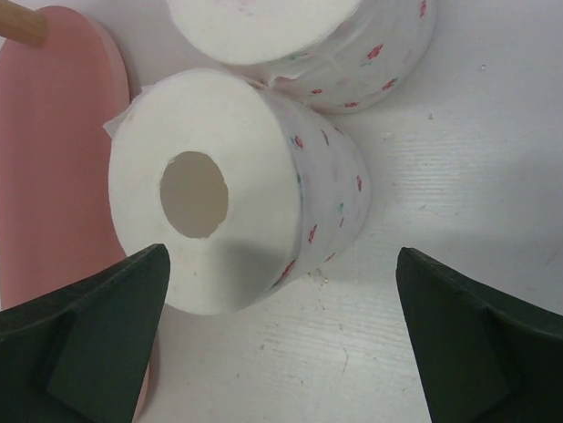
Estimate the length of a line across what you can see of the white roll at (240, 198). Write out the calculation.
Real span ≈ 10.5 cm
Opposite edges: (172, 77), (287, 282)
Apparent span = sqrt((287 - 172)^2 + (282 - 77)^2) = 235 px
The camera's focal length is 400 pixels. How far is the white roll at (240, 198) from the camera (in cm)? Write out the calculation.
Depth = focal length * real span / apparent span = 400 * 10.5 / 235 = 17.9 cm
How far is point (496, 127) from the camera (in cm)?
22.6
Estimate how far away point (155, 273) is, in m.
0.131
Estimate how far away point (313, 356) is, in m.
0.279
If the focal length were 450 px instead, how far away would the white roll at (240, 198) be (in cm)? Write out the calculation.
Depth = focal length * real span / apparent span = 450 * 10.5 / 235 = 20.1 cm
